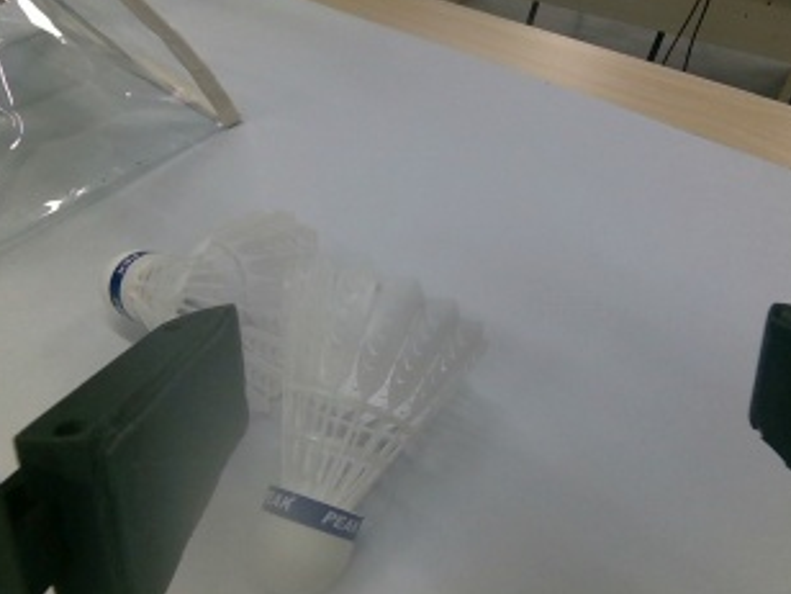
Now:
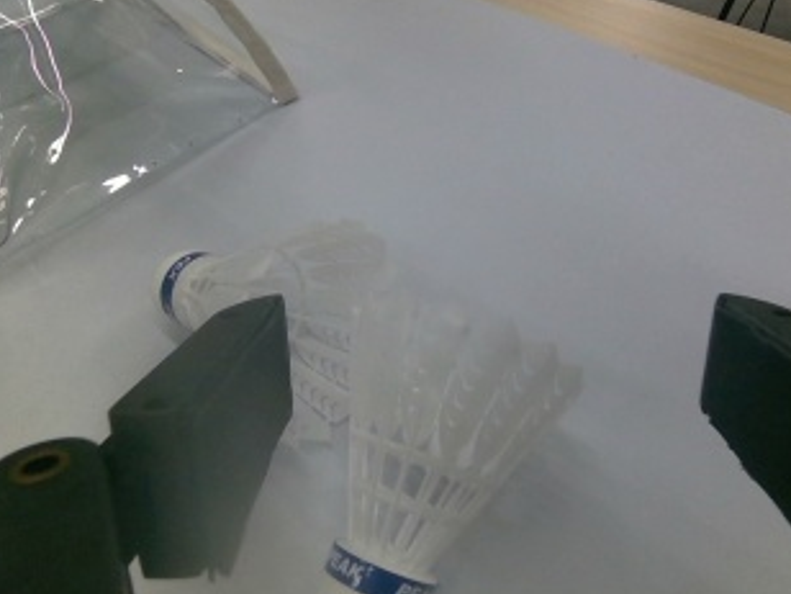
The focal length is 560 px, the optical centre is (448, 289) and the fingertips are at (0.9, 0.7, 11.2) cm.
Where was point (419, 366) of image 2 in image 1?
[339, 322]
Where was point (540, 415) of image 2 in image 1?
[447, 363]
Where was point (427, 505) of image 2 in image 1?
[349, 444]
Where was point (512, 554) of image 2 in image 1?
[432, 498]
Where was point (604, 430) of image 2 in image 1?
[514, 391]
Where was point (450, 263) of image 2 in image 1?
[380, 257]
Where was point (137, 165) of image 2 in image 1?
[85, 183]
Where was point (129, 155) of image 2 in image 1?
[77, 173]
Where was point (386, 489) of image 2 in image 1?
[313, 431]
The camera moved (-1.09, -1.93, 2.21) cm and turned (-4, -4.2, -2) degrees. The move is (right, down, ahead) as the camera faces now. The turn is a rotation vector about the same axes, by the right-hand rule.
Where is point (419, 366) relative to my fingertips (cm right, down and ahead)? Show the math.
Match in image 1: (339, 322)
Lens distortion: small
Without the rotation = (339, 322) rotated by (4, 4.2, 2) degrees = (381, 280)
Disparity in y = 280 - 366 = -86 px
Pixels from centre = 280 - 289 = -9 px
Depth = (focal length × move down - pixels from centre × move ahead) / disparity = (560 × (-1.93) - (-9) × 2.21) / (-86) = (-1080.8 - (-19.89)) / (-86) = -1060.91 / (-86) = 12.3 cm
Right of the camera = (x - centre x) × depth / focal length = (419 - 448) × 12.3 / 560 = -0.6 cm
Down from the camera = (y - centre y) × depth / focal length = (366 - 289) × 12.3 / 560 = 1.7 cm
From the fingertips = (right, down, depth) - fingertips = (-0.6, 1.7, 12.3) - (0.9, 0.7, 11.2) = (-1.5, 1.0, 1.1) cm
Would closing now pinch that exact spot? maybe
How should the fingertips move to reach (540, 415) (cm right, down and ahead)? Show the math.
Match in image 1: (447, 363)
Lens distortion: small
Without the rotation = (447, 363) rotated by (4, 4.2, 2) degrees = (486, 324)
Disparity in y = 324 - 415 = -91 px
Pixels from centre = 324 - 289 = 35 px
Depth = (focal length × move down - pixels from centre × move ahead) / disparity = (560 × (-1.93) - 35 × 2.21) / (-91) = (-1080.8 - 77.35) / (-91) = -1158.15 / (-91) = 12.7 cm
Right of the camera = (x - centre x) × depth / focal length = (540 - 448) × 12.7 / 560 = 2.1 cm
Down from the camera = (y - centre y) × depth / focal length = (415 - 289) × 12.7 / 560 = 2.9 cm
From the fingertips = (right, down, depth) - fingertips = (2.1, 2.9, 12.7) - (0.9, 0.7, 11.2) = (1.2, 2.2, 1.5) cm
Would closing now pinch that exact spot? no
